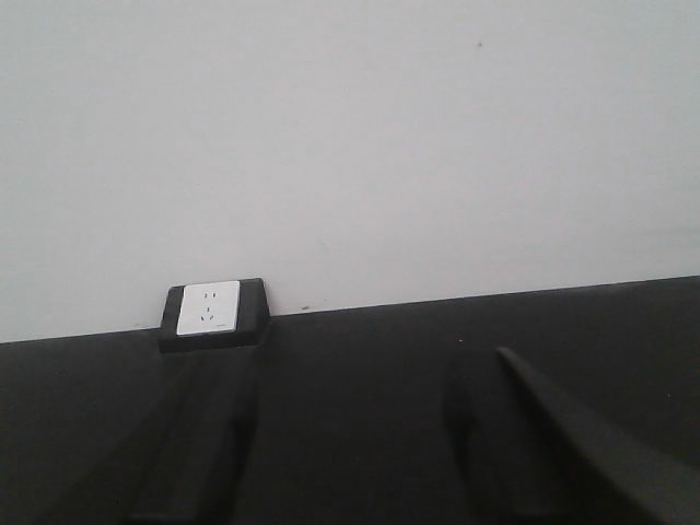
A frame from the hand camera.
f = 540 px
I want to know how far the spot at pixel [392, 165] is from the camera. About 774 mm
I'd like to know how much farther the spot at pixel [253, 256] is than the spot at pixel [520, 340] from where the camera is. About 129 mm
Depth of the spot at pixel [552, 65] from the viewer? About 724 mm
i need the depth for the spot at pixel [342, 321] About 809 mm
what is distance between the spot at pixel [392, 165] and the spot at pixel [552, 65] About 249 mm
